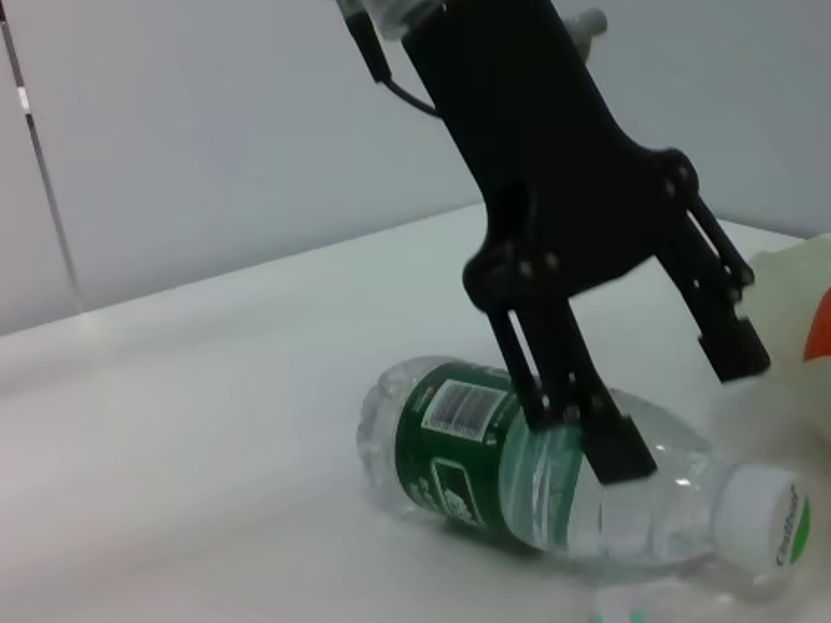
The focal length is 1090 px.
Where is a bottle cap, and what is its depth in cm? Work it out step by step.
Location: (765, 510)
Edges: (761, 466), (761, 573)
Size in pixels = 573 - 466 = 107 px
Physical size ~ 3.1 cm
Depth = focal length * physical size / size in pixels = 1090 * 3.1 / 107 = 31.6 cm
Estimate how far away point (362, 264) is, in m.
0.809
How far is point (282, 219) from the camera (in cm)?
87.3
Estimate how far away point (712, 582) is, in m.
0.365
